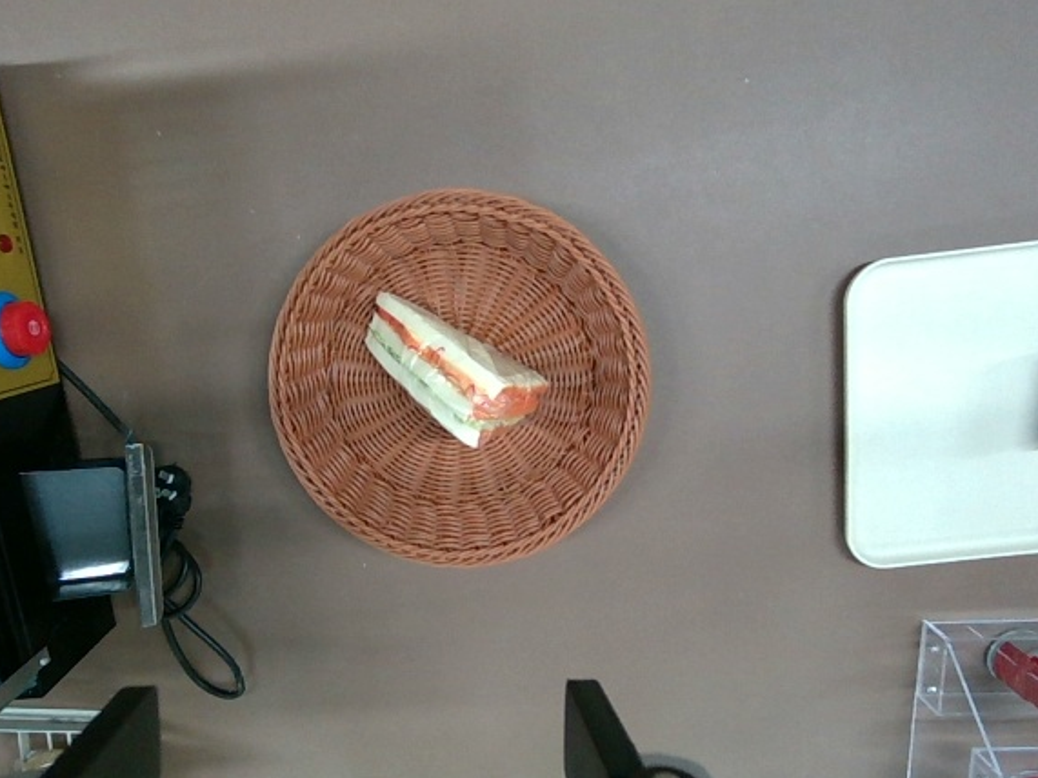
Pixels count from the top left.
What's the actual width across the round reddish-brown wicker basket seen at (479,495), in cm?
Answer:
29.4 centimeters.
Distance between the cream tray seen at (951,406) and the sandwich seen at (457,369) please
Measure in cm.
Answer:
42.4 centimeters.
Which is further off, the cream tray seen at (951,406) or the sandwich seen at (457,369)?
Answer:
The cream tray.
